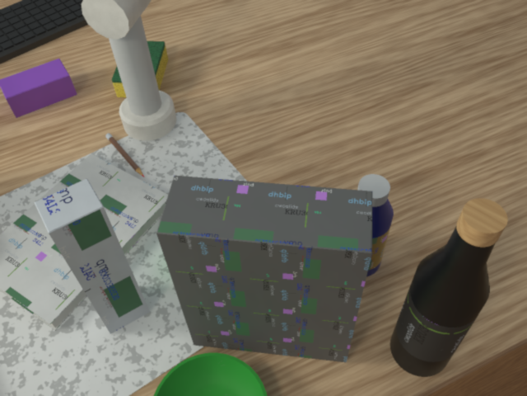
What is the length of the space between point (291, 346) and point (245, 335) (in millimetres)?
48

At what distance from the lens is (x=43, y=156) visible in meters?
0.738

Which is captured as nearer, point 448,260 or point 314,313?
point 448,260

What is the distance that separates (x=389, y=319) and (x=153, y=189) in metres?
0.321

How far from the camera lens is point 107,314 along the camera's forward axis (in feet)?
1.787

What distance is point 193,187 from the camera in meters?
0.424

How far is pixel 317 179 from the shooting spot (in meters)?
0.697

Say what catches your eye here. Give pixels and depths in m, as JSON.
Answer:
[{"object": "pencil", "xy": [123, 153], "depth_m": 0.725}, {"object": "book", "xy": [40, 260], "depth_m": 0.613}]

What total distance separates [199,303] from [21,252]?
0.864 ft

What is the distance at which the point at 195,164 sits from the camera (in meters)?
0.718

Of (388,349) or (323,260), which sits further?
(388,349)

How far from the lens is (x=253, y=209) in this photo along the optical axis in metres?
0.409

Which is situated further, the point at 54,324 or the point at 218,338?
the point at 54,324

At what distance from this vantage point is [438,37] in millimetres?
872

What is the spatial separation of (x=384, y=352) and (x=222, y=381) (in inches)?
6.57

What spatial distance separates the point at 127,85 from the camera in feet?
2.262

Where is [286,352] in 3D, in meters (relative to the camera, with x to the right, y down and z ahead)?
(0.024, 0.156, 0.545)

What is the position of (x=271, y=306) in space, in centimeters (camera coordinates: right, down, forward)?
(0.7, 9.4, 46.8)
